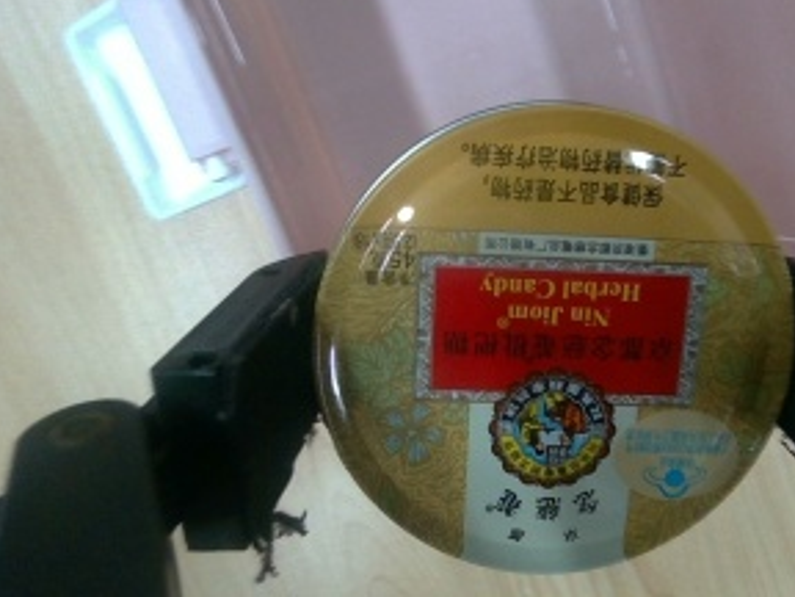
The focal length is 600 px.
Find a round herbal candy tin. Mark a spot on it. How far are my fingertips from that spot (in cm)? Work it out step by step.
Where the fingertips would meet: pixel (531, 311), depth ~ 11.2 cm
Round herbal candy tin: pixel (556, 316), depth ~ 8.0 cm
Ahead = object depth - fingertip depth = 8.0 - 11.2 = -3.2 cm
Right of the fingertips ~ 0.1 cm
Down from the fingertips ~ -0.2 cm
Straight-line distance = sqrt(ahead**2 + right**2 + down**2) = sqrt((-3.2)**2 + 0.1**2 + (-0.2)**2) = 3.2 cm
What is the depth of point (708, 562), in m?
0.300
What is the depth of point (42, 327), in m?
0.234
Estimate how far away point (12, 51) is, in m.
0.216
